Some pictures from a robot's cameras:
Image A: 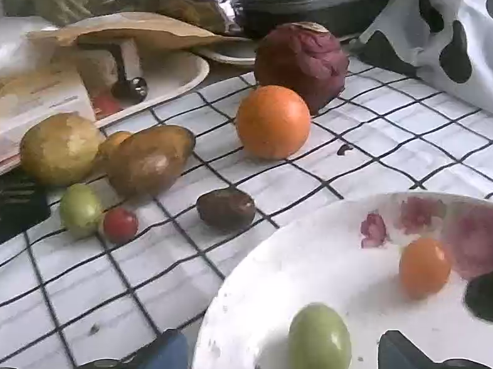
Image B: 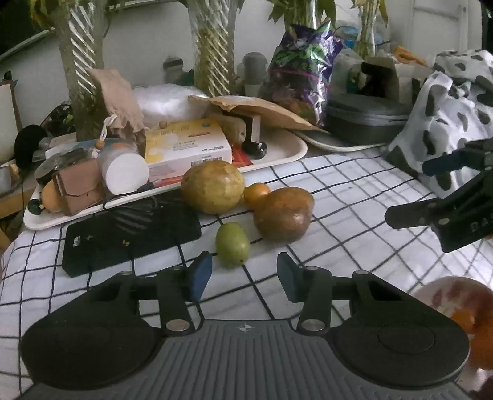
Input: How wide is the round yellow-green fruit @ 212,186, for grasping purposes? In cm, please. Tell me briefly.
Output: About 6.1 centimetres.
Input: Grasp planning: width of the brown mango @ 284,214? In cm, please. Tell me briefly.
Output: My estimate is 5.2 centimetres.
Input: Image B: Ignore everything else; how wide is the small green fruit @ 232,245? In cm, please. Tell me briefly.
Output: It measures about 2.8 centimetres.
